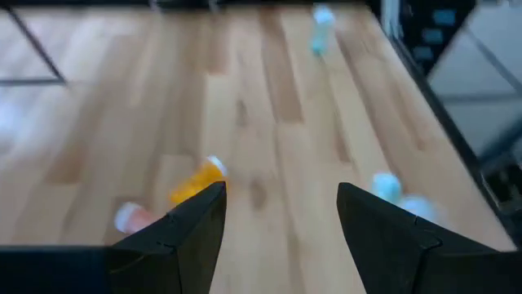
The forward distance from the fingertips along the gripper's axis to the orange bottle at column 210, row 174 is 155 millimeters.
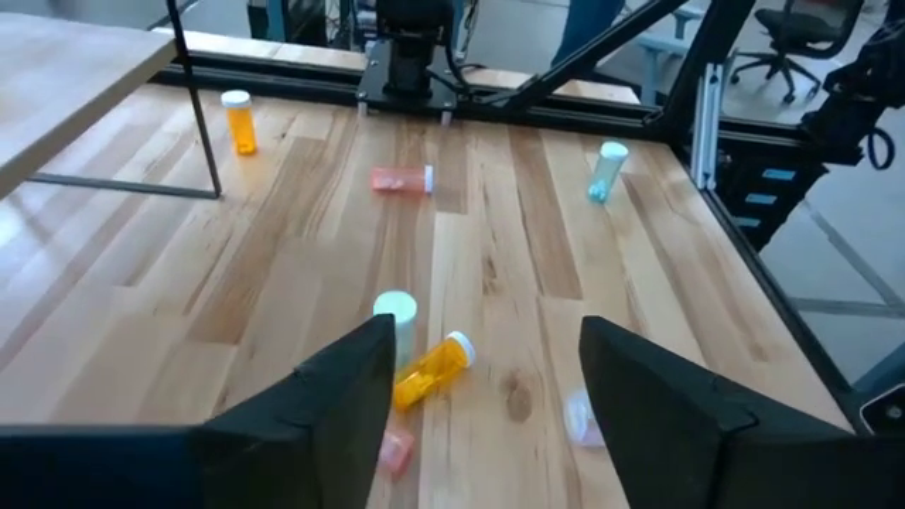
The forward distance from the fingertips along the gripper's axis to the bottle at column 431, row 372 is 173 millimeters.
